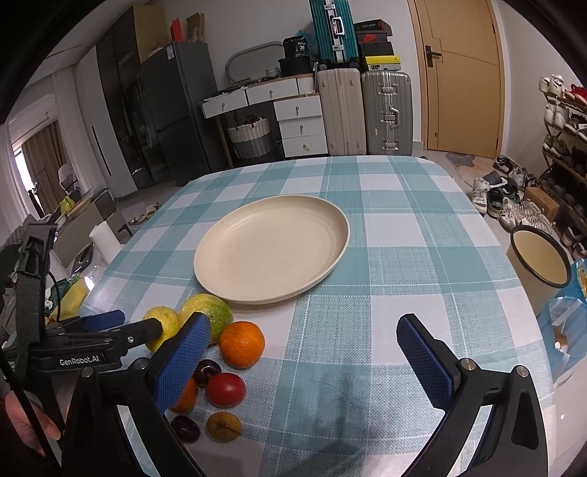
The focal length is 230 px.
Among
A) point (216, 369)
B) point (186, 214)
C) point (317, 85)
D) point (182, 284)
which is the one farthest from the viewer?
point (317, 85)

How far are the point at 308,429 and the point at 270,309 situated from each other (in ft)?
0.444

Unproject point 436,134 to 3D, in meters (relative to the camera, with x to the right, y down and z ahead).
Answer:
(1.413, -1.289, 1.862)

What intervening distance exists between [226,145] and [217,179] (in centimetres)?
170.2

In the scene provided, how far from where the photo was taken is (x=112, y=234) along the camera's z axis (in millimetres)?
515

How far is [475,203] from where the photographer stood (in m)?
1.072

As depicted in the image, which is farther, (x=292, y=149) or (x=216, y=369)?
(x=292, y=149)

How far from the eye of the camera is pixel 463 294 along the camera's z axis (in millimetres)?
209

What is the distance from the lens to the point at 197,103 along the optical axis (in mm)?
1641

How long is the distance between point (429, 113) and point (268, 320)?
2520 millimetres

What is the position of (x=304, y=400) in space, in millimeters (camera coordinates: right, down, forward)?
(0, 125, 164)

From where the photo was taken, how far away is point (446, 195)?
1.190 ft

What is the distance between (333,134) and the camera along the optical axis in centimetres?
157.9

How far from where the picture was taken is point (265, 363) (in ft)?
0.642

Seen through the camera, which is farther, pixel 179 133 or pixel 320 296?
pixel 179 133

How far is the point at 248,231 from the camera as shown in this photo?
348 mm

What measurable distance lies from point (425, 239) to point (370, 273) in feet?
0.343
